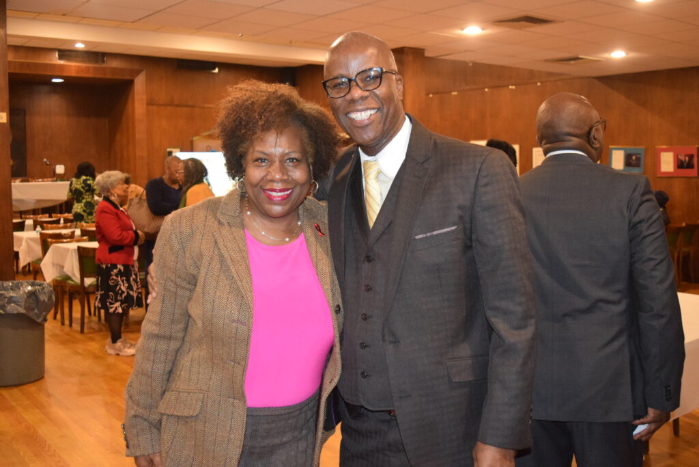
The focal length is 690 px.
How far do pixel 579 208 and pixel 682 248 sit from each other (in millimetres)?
8710

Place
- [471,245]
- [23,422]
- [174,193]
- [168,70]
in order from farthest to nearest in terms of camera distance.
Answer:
[168,70] > [174,193] > [23,422] > [471,245]

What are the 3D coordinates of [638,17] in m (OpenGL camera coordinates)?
(3.02, 2.26, -7.25)

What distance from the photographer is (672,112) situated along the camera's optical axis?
36.5ft

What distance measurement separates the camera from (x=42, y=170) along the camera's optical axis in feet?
45.3

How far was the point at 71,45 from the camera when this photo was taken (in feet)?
37.0

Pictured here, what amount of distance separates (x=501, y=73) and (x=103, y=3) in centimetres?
747

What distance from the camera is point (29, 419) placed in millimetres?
4852

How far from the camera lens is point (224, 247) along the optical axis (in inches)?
75.2

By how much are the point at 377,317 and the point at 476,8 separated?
5949mm

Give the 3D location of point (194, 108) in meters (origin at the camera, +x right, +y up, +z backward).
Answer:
(-2.99, 2.40, -13.34)

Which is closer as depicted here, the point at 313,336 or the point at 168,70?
the point at 313,336

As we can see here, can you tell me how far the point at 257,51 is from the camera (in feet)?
38.9

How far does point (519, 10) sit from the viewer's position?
7.07 m

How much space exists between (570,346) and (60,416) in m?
3.85

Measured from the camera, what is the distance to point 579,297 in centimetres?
241

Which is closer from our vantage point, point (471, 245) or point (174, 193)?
point (471, 245)

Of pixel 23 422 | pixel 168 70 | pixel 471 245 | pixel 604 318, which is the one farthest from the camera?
pixel 168 70

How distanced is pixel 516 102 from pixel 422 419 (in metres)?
11.4

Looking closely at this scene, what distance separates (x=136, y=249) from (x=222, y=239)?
5.86 metres

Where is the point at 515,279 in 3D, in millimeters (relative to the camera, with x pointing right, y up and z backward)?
(404, -111, -1684)

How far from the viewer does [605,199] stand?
2400 mm
